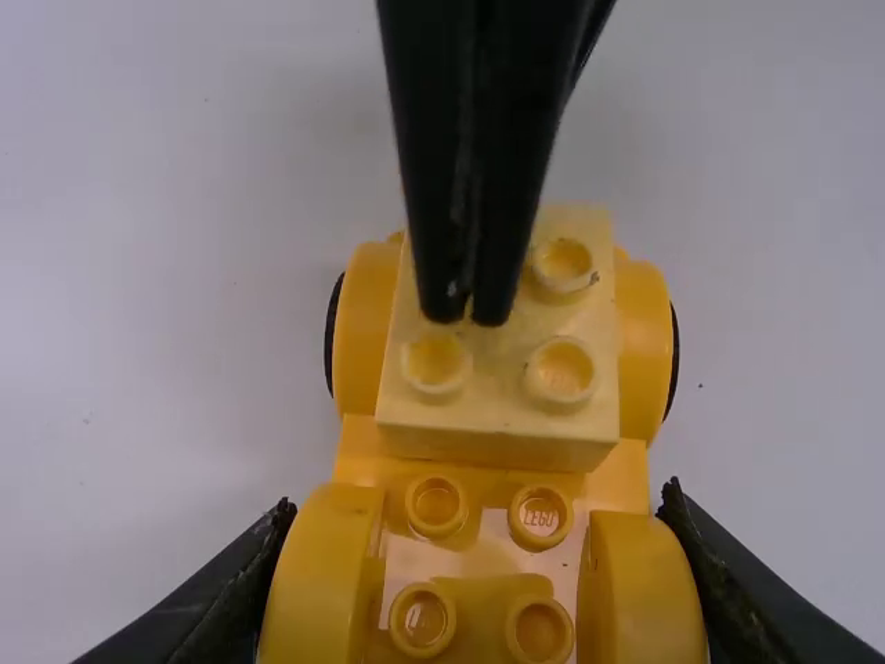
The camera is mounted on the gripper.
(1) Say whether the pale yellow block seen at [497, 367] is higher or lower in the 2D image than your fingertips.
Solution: higher
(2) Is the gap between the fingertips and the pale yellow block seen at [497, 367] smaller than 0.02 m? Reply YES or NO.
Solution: NO
